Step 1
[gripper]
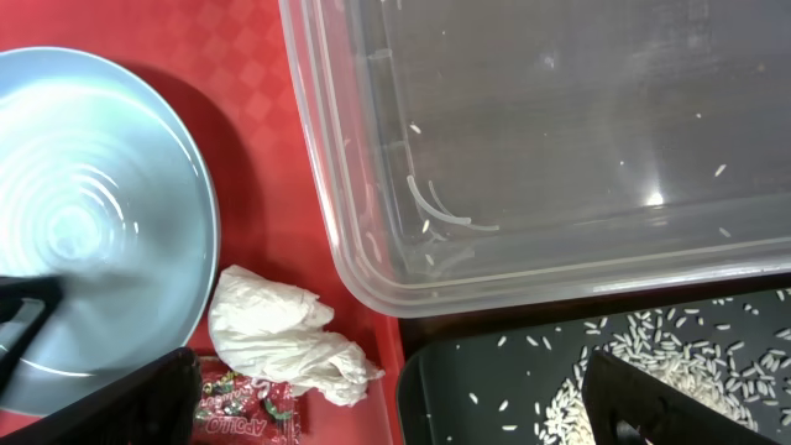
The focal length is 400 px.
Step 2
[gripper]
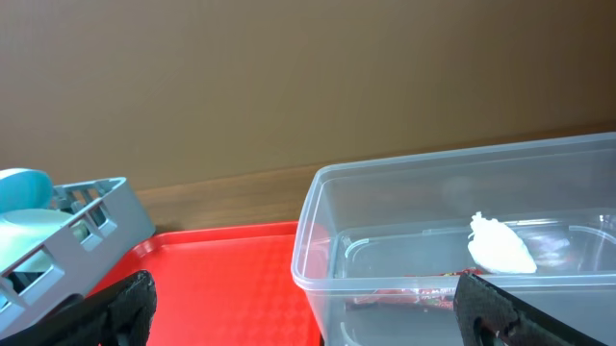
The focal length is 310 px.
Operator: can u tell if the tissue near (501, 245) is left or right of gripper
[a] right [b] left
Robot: a
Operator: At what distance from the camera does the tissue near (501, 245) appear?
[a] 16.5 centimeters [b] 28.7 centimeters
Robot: b
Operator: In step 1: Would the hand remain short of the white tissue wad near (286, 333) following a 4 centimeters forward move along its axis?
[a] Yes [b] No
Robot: a
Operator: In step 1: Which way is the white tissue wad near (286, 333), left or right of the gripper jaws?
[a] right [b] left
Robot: b
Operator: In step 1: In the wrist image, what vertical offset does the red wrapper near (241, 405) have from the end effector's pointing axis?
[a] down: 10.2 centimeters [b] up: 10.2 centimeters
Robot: a
